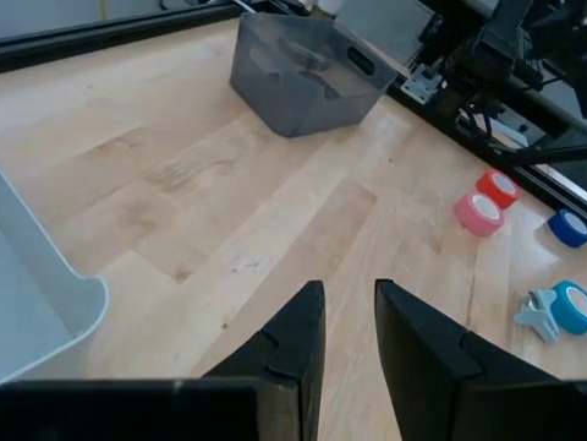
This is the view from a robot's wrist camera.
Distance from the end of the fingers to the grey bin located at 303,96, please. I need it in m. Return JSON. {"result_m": 0.355}
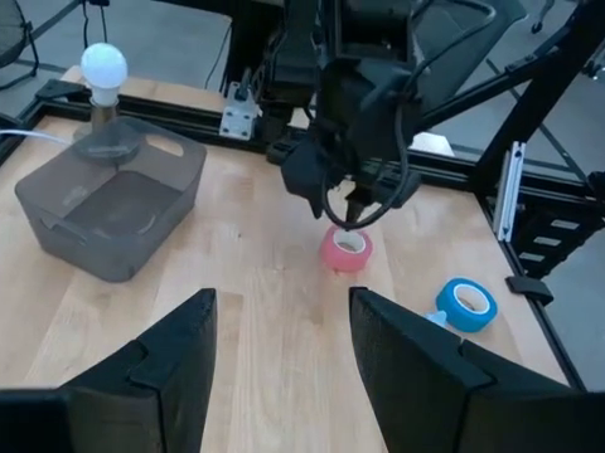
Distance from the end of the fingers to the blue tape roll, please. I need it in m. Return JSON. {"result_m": 0.438}
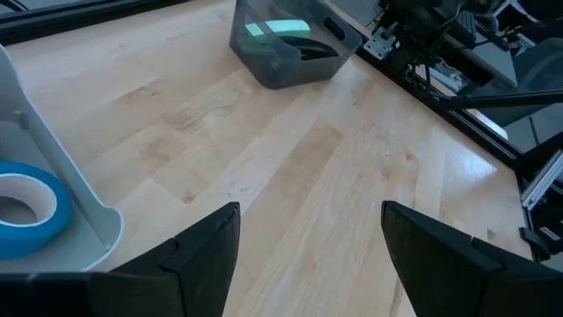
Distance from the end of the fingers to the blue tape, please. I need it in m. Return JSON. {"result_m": 0.187}
